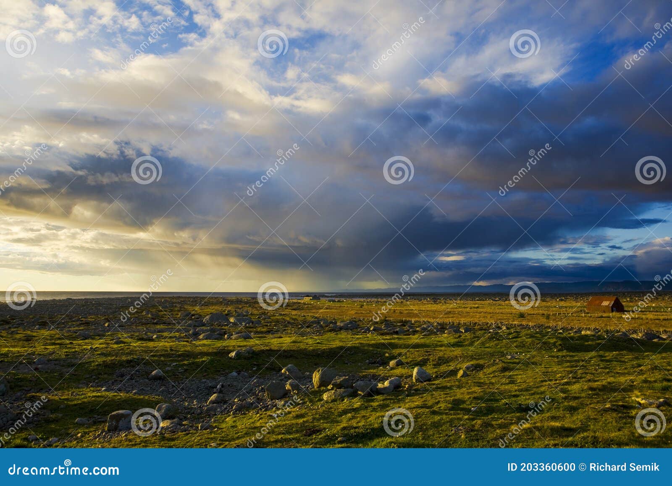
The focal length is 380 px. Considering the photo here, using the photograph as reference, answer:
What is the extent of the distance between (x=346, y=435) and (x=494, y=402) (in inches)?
329

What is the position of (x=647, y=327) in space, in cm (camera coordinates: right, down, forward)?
(4353, 1186, 5366)

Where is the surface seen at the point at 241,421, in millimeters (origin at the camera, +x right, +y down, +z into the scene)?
(-4586, 8682, 18672)

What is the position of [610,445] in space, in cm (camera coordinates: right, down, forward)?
(989, 728, 1384)

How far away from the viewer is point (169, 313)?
7656 centimetres

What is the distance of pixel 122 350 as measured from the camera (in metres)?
33.5

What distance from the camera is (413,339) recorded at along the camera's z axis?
43062 mm

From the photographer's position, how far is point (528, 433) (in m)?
15.0

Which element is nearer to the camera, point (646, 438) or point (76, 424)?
point (646, 438)

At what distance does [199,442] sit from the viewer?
51.3 ft

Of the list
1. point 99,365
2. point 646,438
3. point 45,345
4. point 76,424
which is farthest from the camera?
point 45,345

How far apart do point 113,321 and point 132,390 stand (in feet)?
138

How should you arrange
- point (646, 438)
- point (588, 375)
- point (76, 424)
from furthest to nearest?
point (588, 375) → point (76, 424) → point (646, 438)

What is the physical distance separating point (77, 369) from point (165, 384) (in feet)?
24.4

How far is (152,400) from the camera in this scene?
21.9 metres

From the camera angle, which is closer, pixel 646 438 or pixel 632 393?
pixel 646 438

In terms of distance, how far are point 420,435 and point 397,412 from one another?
264 cm

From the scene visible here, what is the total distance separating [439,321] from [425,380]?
46849 millimetres

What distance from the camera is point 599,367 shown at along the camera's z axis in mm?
26828

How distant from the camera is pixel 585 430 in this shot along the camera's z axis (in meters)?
15.0

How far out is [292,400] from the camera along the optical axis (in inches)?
859

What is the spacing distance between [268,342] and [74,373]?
17772 mm

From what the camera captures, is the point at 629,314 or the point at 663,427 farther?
the point at 629,314
